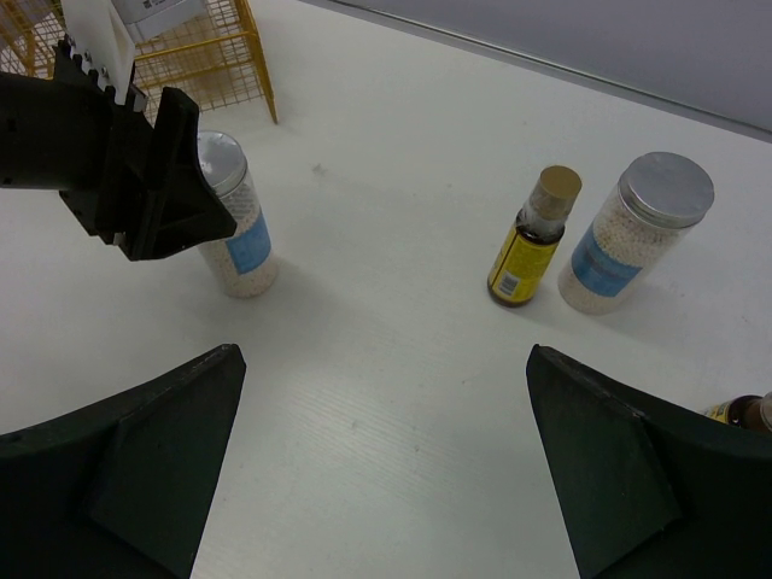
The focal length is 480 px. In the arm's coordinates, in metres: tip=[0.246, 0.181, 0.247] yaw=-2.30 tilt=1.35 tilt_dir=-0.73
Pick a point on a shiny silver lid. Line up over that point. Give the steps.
Shiny silver lid: pixel (666, 189)
Spot straight below the gripper: (389, 468)
Offset right in the image ≈ 0.185 m
Offset up in the image ≈ 0.150 m
Image right, in the arm's axes = (cos(yaw), sin(yaw)) = (cos(-2.30), sin(-2.30)) = (-0.666, -0.746)
Image up, in the arm's axes = (-sin(yaw), cos(yaw)) = (0.746, -0.666)
Move = offset right × image right + offset up × image up = 0.185 × (-0.666, -0.746) + 0.150 × (0.746, -0.666) = (-0.011, -0.238) m
New position = tip + move = (0.246, 0.181) + (-0.011, -0.238) = (0.235, -0.057) m
Length of the move = √((-0.011)² + (-0.238)²) = 0.238 m
Lined up already (within 0.02 m)? 0.238 ≥ 0.02, so no
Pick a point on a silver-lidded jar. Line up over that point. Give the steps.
Silver-lidded jar: pixel (243, 262)
Spot straight below the gripper: (389, 468)
Offset right in the image ≈ -0.119 m
Offset up in the image ≈ 0.155 m
Image right, in the arm's axes = (cos(yaw), sin(yaw)) = (cos(-2.30), sin(-2.30)) = (-0.666, -0.746)
Image up, in the arm's axes = (-sin(yaw), cos(yaw)) = (0.746, -0.666)
Move = offset right × image right + offset up × image up = -0.119 × (-0.666, -0.746) + 0.155 × (0.746, -0.666) = (0.195, -0.014) m
New position = tip + move = (0.246, 0.181) + (0.195, -0.014) = (0.441, 0.167) m
Length of the move = √(0.195² + (-0.014)²) = 0.196 m
Lined up already (within 0.02 m)? 0.196 ≥ 0.02, so no
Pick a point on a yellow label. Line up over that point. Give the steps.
Yellow label: pixel (521, 264)
Spot straight below the gripper: (389, 468)
Offset right in the image ≈ 0.106 m
Offset up in the image ≈ 0.140 m
Image right, in the arm's axes = (cos(yaw), sin(yaw)) = (cos(-2.30), sin(-2.30)) = (-0.666, -0.746)
Image up, in the arm's axes = (-sin(yaw), cos(yaw)) = (0.746, -0.666)
Move = offset right × image right + offset up × image up = 0.106 × (-0.666, -0.746) + 0.140 × (0.746, -0.666) = (0.034, -0.172) m
New position = tip + move = (0.246, 0.181) + (0.034, -0.172) = (0.280, 0.009) m
Length of the move = √(0.034² + (-0.172)²) = 0.175 m
Lined up already (within 0.02 m)? 0.175 ≥ 0.02, so no
